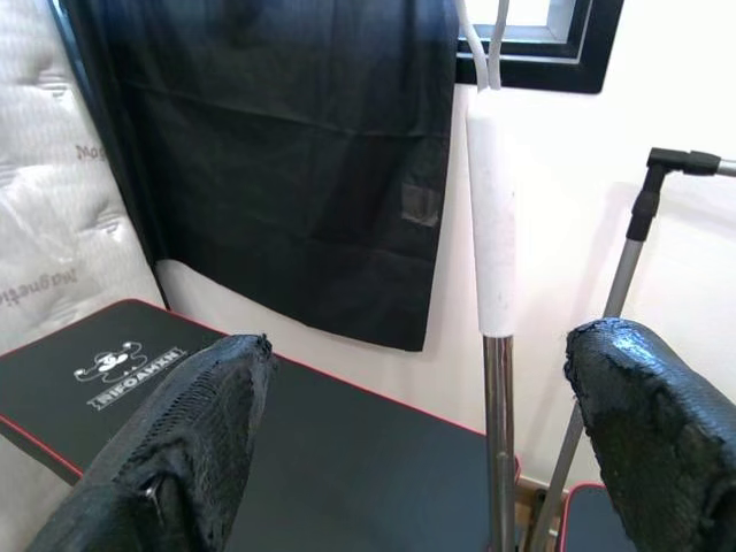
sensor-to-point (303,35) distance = 26.7 in
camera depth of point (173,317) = 29.1 in
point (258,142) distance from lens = 31.4 in
